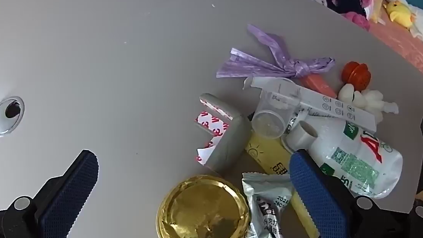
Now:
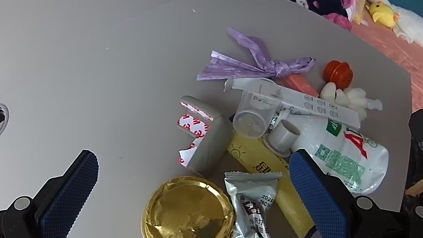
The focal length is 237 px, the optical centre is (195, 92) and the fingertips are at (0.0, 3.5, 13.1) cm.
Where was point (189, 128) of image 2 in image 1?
[207, 126]
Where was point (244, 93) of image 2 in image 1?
[263, 92]
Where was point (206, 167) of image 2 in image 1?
[224, 167]
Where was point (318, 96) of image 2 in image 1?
[336, 97]
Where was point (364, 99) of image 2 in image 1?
[381, 102]
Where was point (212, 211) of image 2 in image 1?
[227, 211]
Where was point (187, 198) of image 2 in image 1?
[204, 197]
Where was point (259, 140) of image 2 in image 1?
[277, 140]
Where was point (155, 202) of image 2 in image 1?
[172, 201]
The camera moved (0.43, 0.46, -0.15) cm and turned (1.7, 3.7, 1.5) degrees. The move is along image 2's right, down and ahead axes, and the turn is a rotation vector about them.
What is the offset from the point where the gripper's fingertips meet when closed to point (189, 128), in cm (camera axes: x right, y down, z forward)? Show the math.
Same point in image 1: (207, 126)
Lens distortion: small
With the camera's turn undone = (207, 126) rotated by (-1.7, -3.7, -1.5) degrees = (193, 133)
Disparity in y = 133 - 128 = 5 px, too small to triangulate
Depth: about 23.6 cm
Right of the camera = (x - centre x) * depth / focal length = (189 - 195) * 23.6 / 237 = -0.6 cm
Down from the camera = (y - centre y) * depth / focal length = (128 - 92) * 23.6 / 237 = 3.6 cm
Offset = (right, down, depth) - fingertips = (-0.6, 3.6, 23.6) - (0.0, 3.5, 13.1) = (-0.6, 0.1, 10.5) cm
Would closing now pinch that exact spot? no
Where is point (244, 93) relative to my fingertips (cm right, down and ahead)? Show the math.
Same point in image 1: (263, 92)
Lens distortion: small
With the camera's turn undone = (263, 92) rotated by (-1.7, -3.7, -1.5) degrees = (247, 97)
Disparity in y = 97 - 93 = 4 px, too small to triangulate
Depth: about 25.8 cm
Right of the camera = (x - centre x) * depth / focal length = (244 - 195) * 25.8 / 237 = 5.3 cm
Down from the camera = (y - centre y) * depth / focal length = (93 - 92) * 25.8 / 237 = 0.1 cm
Offset = (right, down, depth) - fingertips = (5.3, 0.1, 25.8) - (0.0, 3.5, 13.1) = (5.3, -3.4, 12.7) cm
Would closing now pinch that exact spot? no
